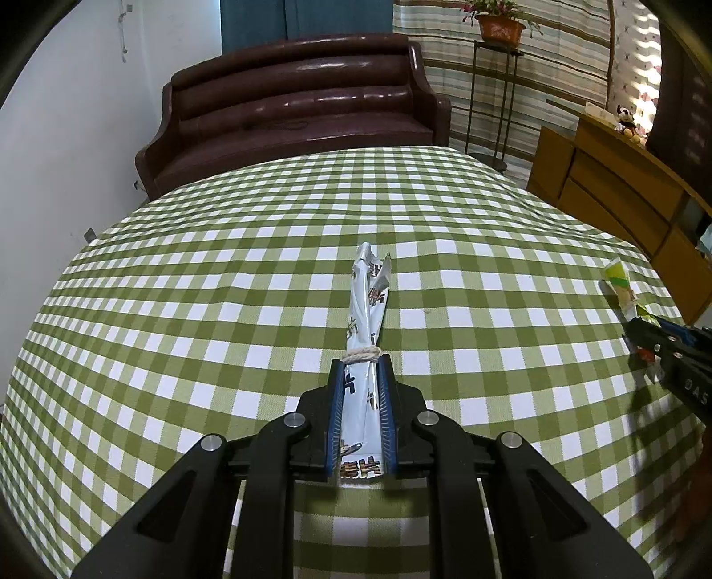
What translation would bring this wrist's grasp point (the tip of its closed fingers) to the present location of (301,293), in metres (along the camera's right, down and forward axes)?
(-0.039, -0.039, 0.048)

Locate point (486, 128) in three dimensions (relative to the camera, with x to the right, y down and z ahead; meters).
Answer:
(0.843, -1.147, 1.426)

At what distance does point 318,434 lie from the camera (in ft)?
0.234

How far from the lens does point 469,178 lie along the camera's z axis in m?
0.324

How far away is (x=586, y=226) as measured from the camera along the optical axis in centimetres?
26.7

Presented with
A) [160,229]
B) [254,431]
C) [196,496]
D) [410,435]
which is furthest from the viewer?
[160,229]

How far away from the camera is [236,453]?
65mm

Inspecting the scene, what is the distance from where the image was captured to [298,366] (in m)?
0.144

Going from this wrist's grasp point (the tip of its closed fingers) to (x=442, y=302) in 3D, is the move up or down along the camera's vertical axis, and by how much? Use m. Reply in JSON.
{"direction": "up", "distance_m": 0.033}

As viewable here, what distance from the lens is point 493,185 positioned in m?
0.316

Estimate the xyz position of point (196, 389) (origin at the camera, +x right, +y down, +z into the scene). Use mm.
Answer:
(-96, 52, 133)

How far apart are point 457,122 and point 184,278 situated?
1990 millimetres

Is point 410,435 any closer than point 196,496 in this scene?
No

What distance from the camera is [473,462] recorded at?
0.056 m

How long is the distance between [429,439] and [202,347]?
5.77 inches

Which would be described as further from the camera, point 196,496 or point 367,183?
point 367,183

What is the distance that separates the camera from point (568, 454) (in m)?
0.097

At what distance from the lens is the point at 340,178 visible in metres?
0.323

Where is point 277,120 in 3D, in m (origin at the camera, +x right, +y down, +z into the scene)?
(-0.532, -1.146, 1.407)

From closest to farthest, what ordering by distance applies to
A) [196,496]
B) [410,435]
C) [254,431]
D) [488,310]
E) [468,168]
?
1. [196,496]
2. [410,435]
3. [254,431]
4. [488,310]
5. [468,168]

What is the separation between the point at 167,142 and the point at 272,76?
806 millimetres

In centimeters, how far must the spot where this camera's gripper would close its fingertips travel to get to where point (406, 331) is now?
4.1

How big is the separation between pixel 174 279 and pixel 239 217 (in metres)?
0.094

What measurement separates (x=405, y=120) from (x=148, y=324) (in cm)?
169.7

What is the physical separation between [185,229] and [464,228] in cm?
27.7

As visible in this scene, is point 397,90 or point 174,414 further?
point 397,90

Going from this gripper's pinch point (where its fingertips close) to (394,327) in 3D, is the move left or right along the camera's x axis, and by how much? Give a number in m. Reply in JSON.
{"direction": "right", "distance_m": 0.020}
